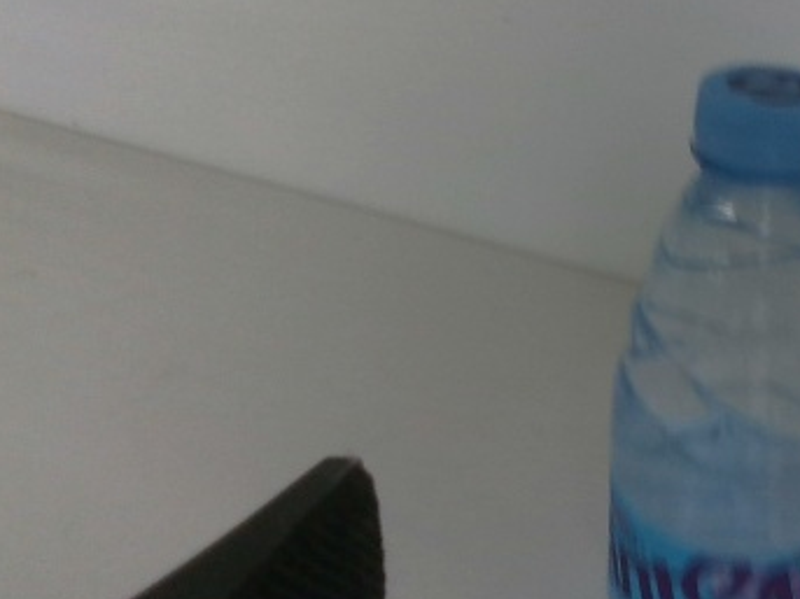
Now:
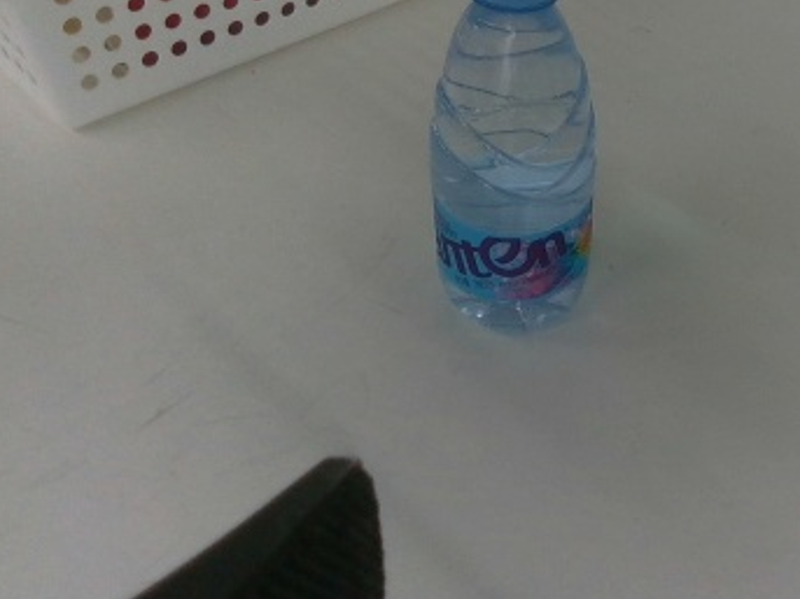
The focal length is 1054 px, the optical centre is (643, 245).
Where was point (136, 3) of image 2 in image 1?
out of view
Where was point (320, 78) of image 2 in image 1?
out of view
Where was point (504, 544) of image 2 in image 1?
out of view
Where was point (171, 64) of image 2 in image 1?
out of view
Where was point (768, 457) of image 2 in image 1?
out of view
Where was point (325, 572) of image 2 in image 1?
on the gripper
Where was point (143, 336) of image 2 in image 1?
out of view
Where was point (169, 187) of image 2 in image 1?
out of view
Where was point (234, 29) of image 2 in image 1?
out of view
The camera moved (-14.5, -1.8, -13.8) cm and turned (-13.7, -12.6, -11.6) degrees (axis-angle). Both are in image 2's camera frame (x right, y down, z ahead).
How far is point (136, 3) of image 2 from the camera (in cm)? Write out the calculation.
Same point in image 1: out of view, so can't triangulate
Depth by eye ≈ 50.4 cm
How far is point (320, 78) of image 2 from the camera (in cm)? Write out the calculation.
Same point in image 1: out of view, so can't triangulate
Depth by eye ≈ 56.3 cm
